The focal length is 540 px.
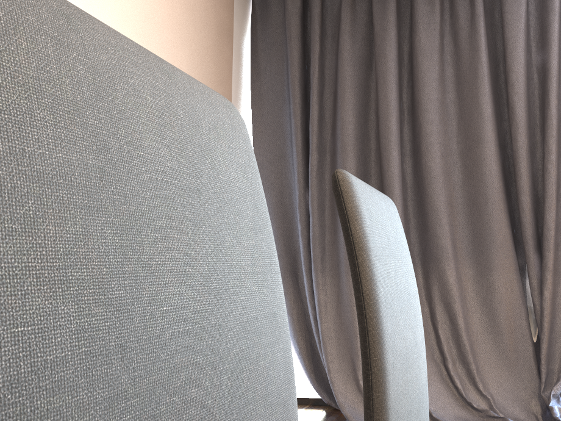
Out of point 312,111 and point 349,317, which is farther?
point 312,111

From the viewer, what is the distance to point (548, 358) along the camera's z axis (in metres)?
2.72

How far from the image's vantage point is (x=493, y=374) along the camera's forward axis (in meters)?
2.79

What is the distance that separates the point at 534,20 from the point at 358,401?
2372 millimetres

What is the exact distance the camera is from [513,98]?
113 inches

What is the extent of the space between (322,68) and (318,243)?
1.10 meters

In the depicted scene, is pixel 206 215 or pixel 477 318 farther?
pixel 477 318

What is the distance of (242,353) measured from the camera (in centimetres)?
40

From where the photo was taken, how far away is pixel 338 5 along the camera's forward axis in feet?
11.0

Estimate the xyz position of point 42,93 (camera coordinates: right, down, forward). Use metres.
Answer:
(-0.12, -0.06, 0.29)

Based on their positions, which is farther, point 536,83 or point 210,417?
point 536,83

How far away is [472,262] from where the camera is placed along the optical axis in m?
2.93

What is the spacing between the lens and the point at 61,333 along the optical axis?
262mm

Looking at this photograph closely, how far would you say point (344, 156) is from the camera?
10.1 feet

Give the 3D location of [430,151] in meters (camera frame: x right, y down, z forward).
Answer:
(0.85, -0.34, 2.98)

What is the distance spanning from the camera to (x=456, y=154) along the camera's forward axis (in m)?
3.03

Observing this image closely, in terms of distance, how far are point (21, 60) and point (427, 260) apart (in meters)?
2.87

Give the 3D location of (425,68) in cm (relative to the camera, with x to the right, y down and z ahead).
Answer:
(84, -83, 305)

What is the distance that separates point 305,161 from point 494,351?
5.06 feet

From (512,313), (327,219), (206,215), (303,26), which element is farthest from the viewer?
(303,26)

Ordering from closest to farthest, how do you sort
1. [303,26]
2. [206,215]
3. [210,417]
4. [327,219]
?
[210,417], [206,215], [327,219], [303,26]

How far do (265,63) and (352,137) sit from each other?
0.83 metres

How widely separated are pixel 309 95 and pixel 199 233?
10.2 ft
